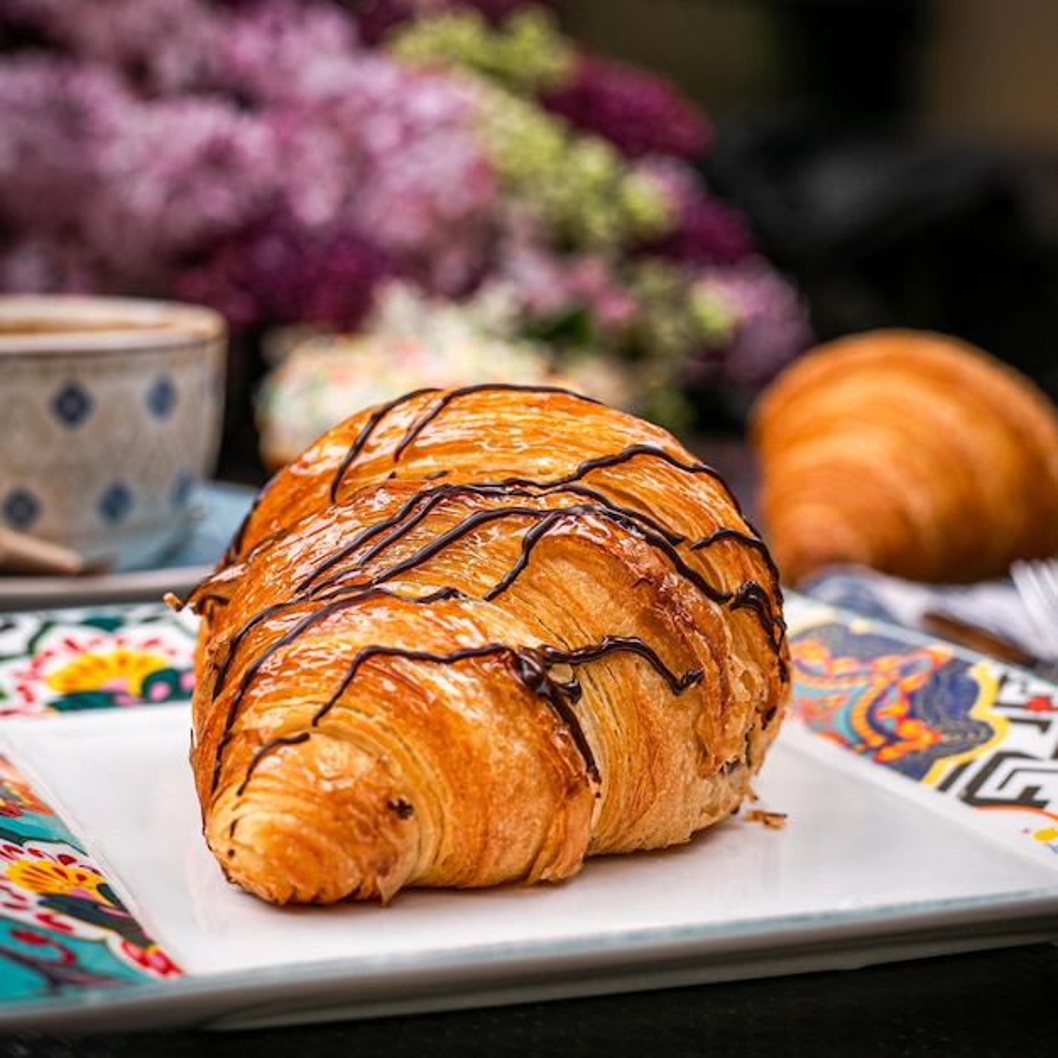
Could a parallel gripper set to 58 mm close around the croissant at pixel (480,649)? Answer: No.
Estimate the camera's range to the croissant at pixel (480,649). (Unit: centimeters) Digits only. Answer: 45.9
